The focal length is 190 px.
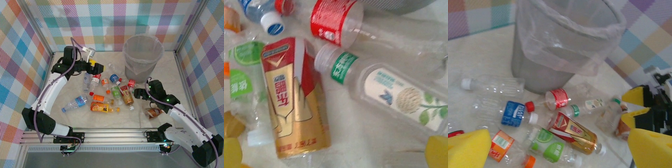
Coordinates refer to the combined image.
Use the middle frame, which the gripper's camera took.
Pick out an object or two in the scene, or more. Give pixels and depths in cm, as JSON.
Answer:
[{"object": "gold bottle", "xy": [295, 103], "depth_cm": 20.5}, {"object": "green-capped bottle", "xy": [394, 89], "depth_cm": 18.4}]

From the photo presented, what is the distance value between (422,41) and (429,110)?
0.074 meters

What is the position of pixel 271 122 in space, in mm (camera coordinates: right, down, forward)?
(-74, 44, 214)

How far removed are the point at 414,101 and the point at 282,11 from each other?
0.703 feet

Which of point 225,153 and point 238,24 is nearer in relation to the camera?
point 225,153

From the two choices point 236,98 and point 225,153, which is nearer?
point 225,153

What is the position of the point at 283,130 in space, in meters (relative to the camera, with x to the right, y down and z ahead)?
(-0.056, 0.050, 0.202)

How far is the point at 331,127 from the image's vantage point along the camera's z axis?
0.254 metres

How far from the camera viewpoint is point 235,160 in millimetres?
89

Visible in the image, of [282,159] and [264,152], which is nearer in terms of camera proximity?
[282,159]

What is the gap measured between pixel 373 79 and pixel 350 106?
0.232 ft

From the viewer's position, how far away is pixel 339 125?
0.824 feet

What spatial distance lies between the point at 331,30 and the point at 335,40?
0.012 m

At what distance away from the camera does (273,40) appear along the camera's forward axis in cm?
31.0

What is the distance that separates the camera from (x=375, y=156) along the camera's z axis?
0.760ft

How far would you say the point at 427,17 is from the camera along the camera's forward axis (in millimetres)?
247

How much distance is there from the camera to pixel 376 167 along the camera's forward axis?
9.01 inches

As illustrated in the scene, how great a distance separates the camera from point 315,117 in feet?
0.689
